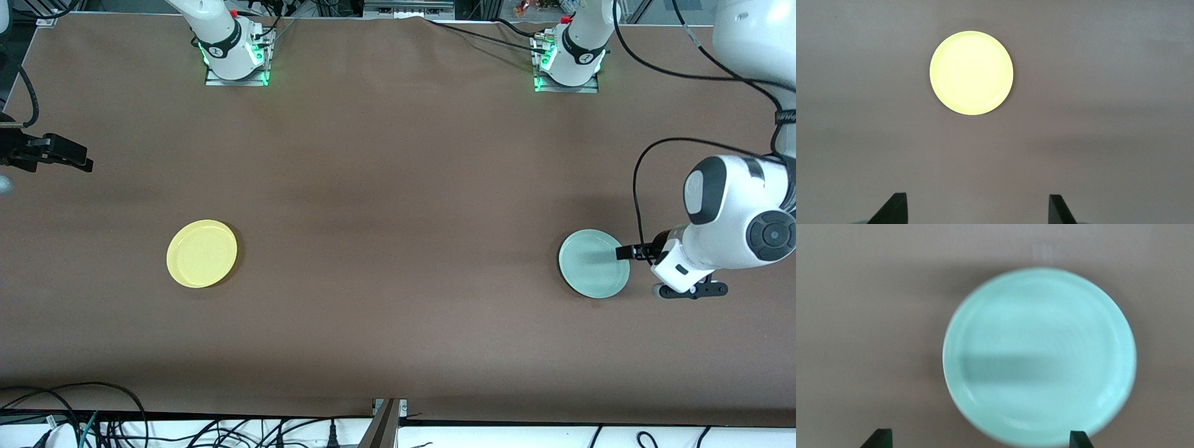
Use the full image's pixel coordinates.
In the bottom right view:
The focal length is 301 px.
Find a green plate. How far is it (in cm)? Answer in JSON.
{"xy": [1040, 357], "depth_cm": 30.9}
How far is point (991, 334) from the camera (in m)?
0.305
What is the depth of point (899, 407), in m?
0.337
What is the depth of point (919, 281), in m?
0.296
